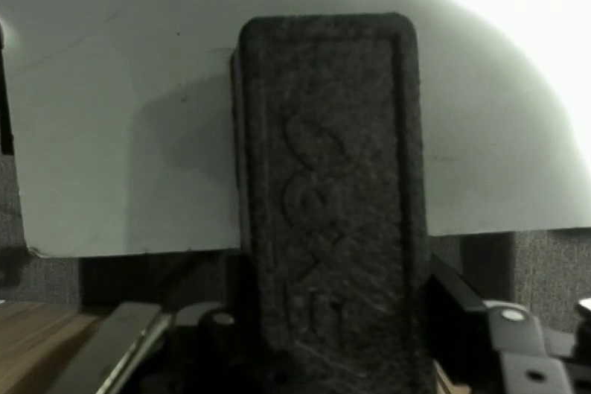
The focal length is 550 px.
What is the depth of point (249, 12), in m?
0.194
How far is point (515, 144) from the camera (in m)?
0.183
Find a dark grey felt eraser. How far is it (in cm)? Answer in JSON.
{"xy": [327, 132], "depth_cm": 15.2}
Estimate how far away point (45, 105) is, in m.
0.212
